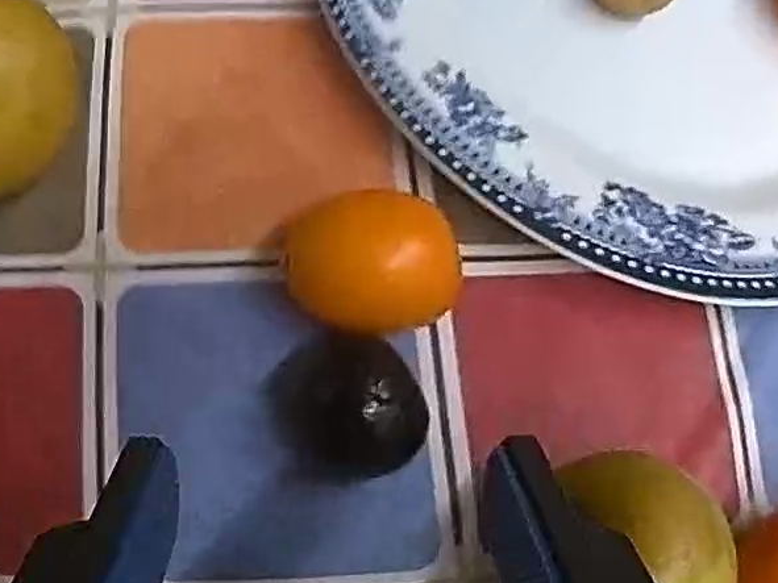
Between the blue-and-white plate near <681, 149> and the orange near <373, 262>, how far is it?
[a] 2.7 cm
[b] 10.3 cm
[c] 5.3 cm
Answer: b
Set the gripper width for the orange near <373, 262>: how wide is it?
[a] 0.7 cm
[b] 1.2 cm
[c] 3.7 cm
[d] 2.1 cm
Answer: c
